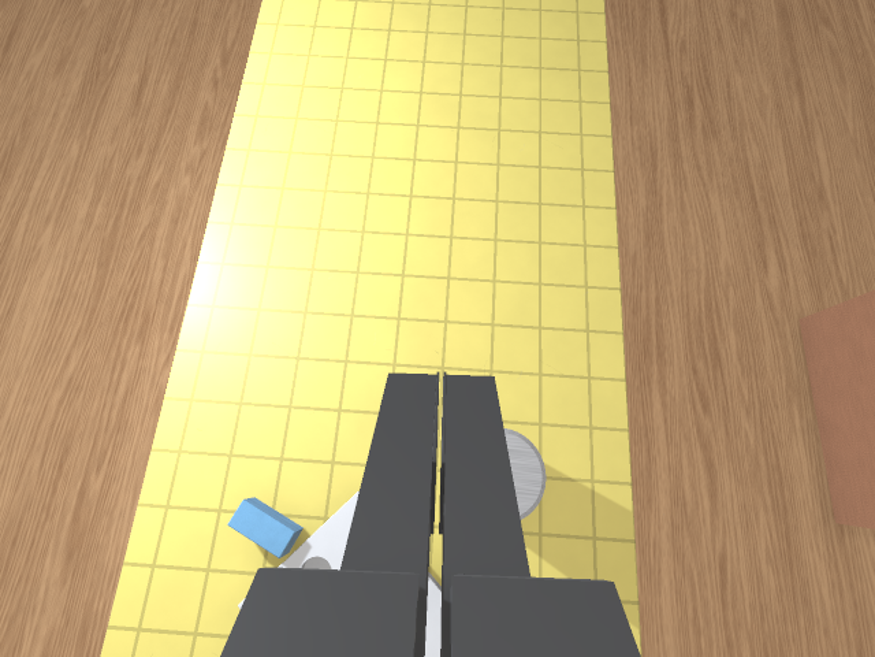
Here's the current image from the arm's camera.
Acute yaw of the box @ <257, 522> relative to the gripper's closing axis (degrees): 27°
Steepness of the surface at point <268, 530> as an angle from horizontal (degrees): 0°
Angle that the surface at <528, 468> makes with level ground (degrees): 0°
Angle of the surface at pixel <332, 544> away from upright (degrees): 90°
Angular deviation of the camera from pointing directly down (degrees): 17°
